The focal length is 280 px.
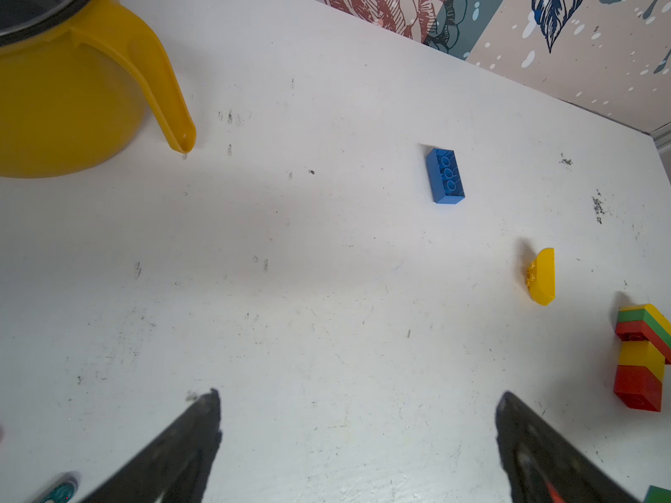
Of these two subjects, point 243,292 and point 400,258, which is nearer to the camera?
point 243,292

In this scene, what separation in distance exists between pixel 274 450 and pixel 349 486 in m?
0.069

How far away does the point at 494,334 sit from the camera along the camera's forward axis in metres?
0.321

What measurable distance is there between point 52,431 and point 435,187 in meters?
0.391

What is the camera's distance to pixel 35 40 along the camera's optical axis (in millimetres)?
150

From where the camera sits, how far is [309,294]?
0.898 ft

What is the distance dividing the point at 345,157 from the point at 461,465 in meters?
0.323

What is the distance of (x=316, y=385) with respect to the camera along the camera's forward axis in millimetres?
253

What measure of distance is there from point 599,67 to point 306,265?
65.8 centimetres

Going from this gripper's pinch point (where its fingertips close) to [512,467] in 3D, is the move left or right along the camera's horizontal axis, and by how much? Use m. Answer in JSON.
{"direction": "right", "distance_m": 0.047}

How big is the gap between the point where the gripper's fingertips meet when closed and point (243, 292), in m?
0.184

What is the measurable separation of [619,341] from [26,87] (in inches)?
25.58

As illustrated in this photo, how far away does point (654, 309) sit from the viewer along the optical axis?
1.220 ft

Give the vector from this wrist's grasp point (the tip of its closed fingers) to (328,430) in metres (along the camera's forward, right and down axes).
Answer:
(0.150, -0.012, 0.094)

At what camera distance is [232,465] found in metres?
0.222

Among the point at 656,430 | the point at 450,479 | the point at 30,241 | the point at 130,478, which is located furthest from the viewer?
the point at 656,430

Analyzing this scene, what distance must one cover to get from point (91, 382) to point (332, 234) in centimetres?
21.5

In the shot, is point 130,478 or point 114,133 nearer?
point 130,478

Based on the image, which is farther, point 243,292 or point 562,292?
point 562,292

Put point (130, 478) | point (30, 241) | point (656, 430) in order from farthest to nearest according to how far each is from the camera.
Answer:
point (656, 430) → point (30, 241) → point (130, 478)

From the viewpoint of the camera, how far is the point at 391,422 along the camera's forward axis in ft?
0.859

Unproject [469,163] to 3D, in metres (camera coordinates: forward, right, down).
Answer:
(0.390, 0.194, -0.119)

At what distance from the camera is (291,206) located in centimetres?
29.4

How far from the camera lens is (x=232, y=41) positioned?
1.083 ft

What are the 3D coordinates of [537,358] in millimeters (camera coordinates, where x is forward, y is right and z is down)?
(329, 247, 121)

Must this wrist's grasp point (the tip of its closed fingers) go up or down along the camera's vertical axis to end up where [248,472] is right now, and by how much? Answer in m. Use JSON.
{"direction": "down", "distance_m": 0.108}

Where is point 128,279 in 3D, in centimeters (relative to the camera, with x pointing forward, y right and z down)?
(23.7, -16.2, 2.0)
